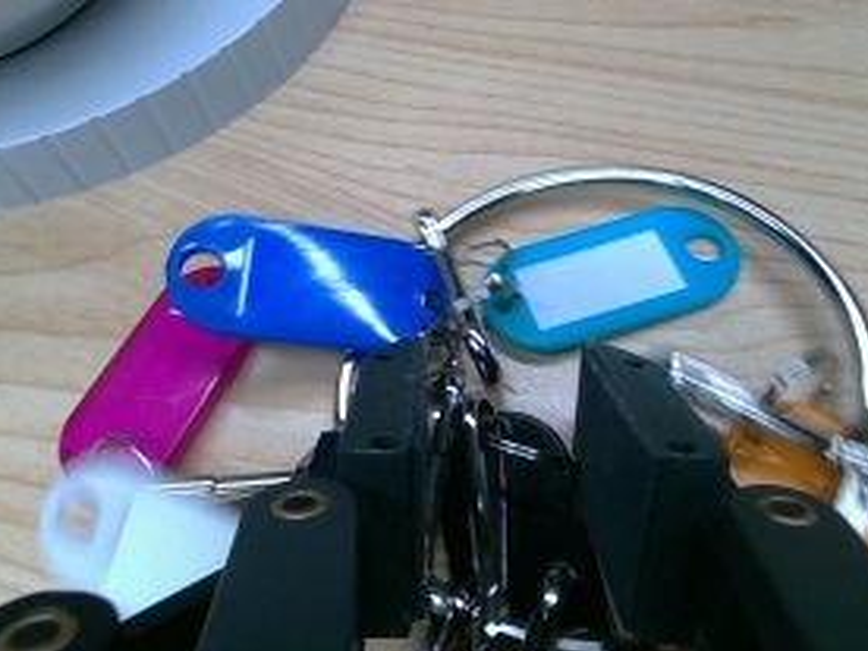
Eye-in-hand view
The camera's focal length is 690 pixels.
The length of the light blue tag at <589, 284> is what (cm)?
Around 4.8 centimetres
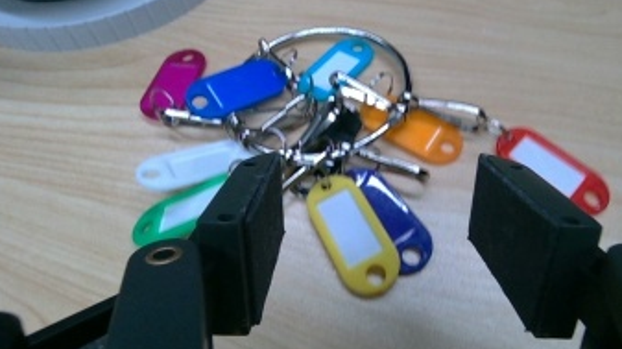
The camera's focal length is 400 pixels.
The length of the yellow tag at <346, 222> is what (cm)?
Around 4.7 centimetres
